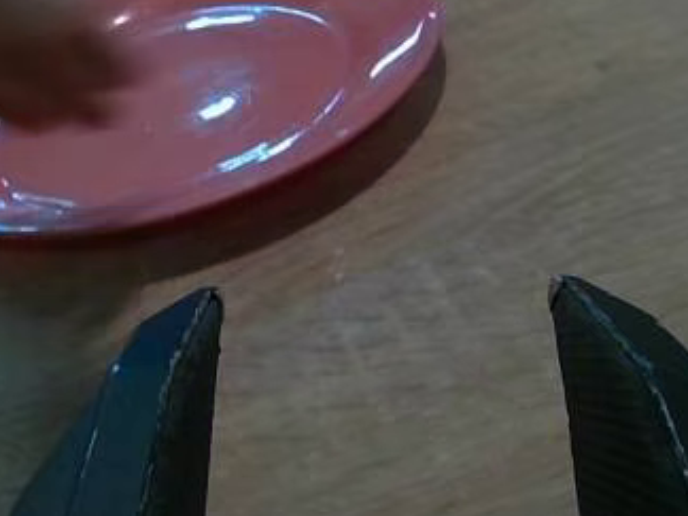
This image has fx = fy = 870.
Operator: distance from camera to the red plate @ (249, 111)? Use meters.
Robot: 0.318 m or so.
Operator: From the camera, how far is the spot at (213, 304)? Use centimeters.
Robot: Maybe 10.4 cm.
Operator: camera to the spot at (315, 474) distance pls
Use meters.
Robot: 0.192 m from the camera.
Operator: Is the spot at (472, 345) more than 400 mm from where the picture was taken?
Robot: No
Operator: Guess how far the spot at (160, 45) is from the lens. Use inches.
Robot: Depth: 14.9 in.
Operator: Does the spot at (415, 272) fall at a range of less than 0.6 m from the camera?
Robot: Yes
